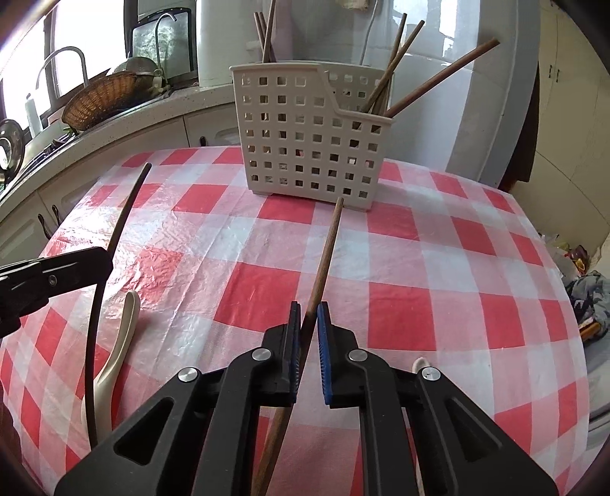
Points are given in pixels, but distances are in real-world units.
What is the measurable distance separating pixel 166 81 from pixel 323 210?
0.642 metres

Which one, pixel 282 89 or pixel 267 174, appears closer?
pixel 282 89

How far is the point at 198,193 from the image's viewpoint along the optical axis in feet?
0.874

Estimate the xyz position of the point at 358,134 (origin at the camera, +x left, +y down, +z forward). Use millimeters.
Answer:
(-45, -102, 182)

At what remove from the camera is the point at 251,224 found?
0.228 metres

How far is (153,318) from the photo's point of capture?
0.155m

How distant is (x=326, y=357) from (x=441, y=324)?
131 mm

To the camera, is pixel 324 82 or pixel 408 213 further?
pixel 408 213

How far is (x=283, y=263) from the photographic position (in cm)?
19.7

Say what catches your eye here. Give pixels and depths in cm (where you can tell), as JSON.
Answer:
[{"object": "wicker basket", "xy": [99, 99]}, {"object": "caddy", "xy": [305, 133], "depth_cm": 19.4}, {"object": "cream spoon", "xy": [122, 336], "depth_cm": 13.5}]

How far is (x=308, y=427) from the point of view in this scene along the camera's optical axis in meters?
0.113

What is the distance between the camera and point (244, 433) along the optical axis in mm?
44

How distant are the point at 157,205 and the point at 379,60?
563mm

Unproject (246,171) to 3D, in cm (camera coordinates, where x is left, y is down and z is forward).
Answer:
(6.5, -8.8, 23.9)

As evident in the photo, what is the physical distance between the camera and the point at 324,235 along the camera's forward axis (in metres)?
0.220

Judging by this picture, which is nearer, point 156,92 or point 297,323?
point 297,323

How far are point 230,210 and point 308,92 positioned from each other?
14.5cm

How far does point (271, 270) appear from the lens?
0.192 metres
